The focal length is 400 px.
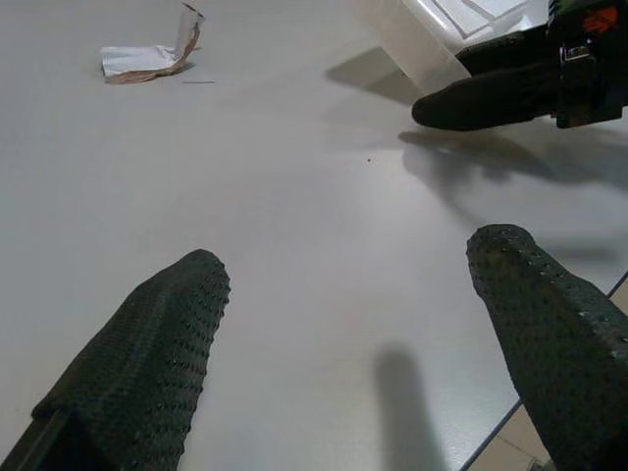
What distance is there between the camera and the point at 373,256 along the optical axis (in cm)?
16.9

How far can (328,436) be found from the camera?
0.124m

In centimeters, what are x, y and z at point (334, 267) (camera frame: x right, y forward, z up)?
(0.8, 16.5, -1.2)

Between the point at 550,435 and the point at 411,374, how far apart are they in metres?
0.070

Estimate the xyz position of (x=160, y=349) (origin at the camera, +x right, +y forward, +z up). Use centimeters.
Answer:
(-2.5, 6.5, -1.8)

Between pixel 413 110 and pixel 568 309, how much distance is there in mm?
175

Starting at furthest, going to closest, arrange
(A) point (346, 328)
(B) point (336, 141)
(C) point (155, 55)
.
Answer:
1. (C) point (155, 55)
2. (B) point (336, 141)
3. (A) point (346, 328)

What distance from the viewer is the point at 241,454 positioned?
0.119 meters

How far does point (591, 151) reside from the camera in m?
0.219

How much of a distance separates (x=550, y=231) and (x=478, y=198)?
0.035 metres

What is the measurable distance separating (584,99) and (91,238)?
8.75 inches

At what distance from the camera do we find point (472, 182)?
7.94 inches

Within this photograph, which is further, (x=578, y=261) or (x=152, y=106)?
(x=152, y=106)

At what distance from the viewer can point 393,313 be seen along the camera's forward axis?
15.2 centimetres

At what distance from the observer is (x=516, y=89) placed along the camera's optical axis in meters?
0.181

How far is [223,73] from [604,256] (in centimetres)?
25.3

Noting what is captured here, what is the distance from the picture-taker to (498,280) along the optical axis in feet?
0.280

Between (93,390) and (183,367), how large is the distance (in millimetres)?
19

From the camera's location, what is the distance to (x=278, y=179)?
0.201 m

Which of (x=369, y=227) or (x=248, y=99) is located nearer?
(x=369, y=227)

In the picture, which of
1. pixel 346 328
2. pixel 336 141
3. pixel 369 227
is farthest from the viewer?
pixel 336 141

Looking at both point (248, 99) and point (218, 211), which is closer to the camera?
point (218, 211)

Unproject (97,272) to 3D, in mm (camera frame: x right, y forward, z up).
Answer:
(-89, 163, -14)
